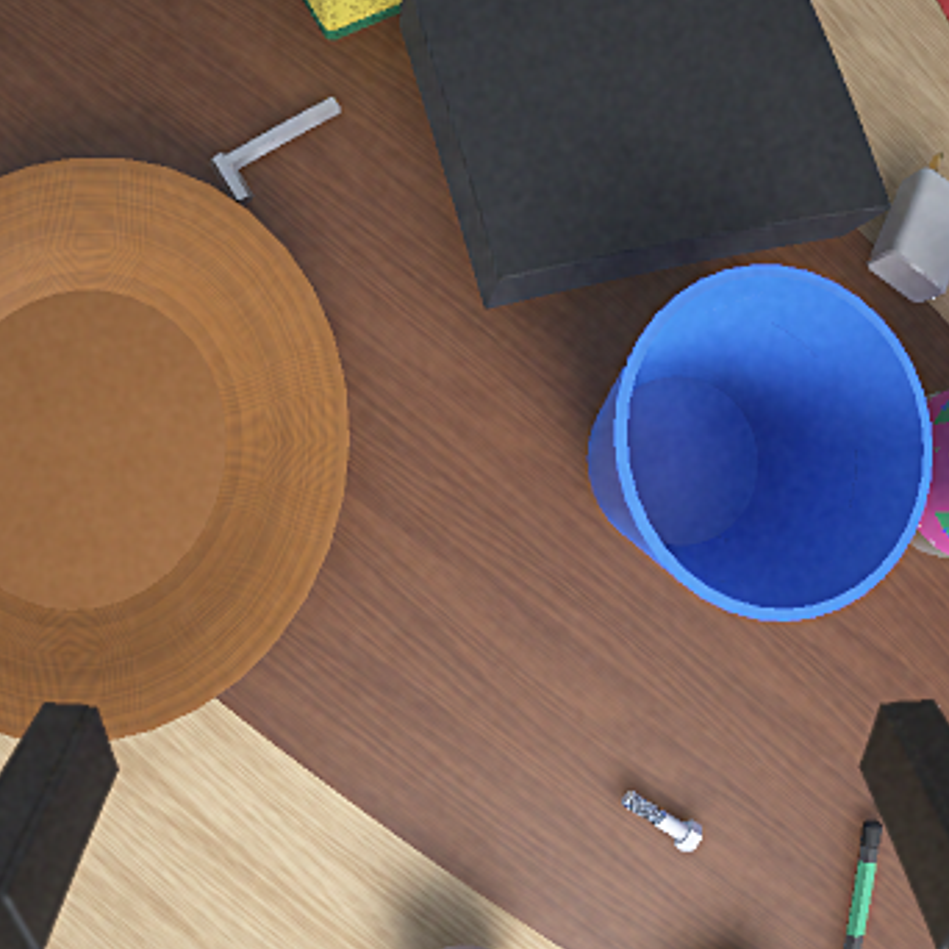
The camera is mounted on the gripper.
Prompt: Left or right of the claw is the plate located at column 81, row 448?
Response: left

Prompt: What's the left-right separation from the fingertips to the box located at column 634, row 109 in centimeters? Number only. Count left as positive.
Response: -4.5

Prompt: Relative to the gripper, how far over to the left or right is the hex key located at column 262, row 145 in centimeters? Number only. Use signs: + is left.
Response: 7.4

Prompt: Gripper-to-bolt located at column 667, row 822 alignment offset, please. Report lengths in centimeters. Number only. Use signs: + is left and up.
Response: -6.0, -14.3

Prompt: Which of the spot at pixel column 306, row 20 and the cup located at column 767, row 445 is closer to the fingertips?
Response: cup located at column 767, row 445

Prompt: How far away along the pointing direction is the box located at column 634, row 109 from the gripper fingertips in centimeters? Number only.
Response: 19.4

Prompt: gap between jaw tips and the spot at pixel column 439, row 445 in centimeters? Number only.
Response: 17.5

